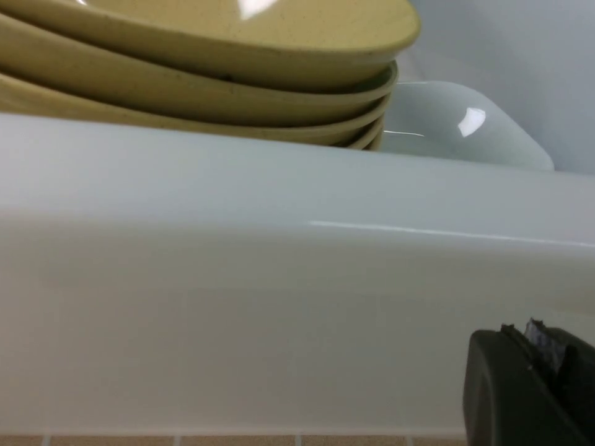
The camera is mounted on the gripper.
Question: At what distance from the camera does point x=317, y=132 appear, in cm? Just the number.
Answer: 19.6

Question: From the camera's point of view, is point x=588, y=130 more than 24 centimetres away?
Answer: Yes.

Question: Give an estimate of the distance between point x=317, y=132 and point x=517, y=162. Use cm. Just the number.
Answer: 19.8

